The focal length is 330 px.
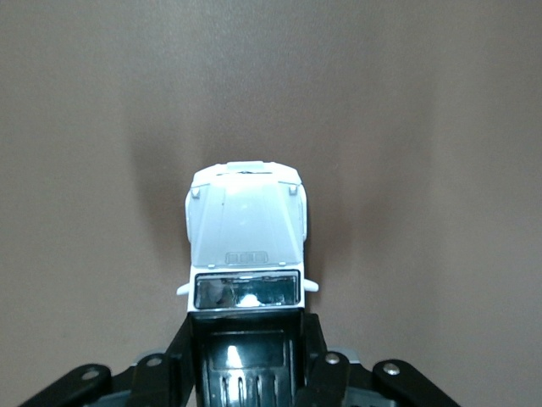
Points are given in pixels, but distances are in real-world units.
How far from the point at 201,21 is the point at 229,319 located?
125 millimetres

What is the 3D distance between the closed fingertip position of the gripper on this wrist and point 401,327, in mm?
78

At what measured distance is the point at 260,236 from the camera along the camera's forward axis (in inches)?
5.19

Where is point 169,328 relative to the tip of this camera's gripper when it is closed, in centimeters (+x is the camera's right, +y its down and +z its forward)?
(-4.3, 0.0, 0.5)

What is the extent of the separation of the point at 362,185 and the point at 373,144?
0.76 inches

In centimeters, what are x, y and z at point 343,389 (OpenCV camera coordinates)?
(2.1, 5.4, 9.7)

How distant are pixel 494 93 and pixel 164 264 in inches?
6.88

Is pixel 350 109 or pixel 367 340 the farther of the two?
pixel 367 340

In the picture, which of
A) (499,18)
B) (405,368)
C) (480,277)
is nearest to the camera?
(405,368)

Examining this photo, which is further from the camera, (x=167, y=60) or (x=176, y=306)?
(x=176, y=306)

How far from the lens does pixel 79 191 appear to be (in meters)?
0.154

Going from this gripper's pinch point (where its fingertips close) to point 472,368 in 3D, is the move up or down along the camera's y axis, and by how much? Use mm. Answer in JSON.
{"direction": "down", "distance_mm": 26}

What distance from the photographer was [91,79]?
0.472 feet

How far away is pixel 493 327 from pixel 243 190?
153mm

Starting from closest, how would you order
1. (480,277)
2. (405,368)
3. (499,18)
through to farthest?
(405,368)
(499,18)
(480,277)

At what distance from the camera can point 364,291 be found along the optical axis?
167 millimetres

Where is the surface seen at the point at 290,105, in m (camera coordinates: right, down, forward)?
(0.008, -0.046, 0.148)

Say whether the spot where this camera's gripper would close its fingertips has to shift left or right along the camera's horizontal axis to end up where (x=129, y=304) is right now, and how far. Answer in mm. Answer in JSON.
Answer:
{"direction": "left", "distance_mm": 63}

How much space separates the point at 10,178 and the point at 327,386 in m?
0.163

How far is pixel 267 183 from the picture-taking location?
13.0 cm

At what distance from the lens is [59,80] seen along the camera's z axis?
0.471 feet

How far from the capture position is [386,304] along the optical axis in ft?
0.554

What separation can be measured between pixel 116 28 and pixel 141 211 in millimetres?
81

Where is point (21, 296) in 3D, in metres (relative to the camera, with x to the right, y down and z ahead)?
(-0.127, 0.045, 0.164)

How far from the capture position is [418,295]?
0.552ft

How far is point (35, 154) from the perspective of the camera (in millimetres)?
150

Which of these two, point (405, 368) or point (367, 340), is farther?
point (367, 340)
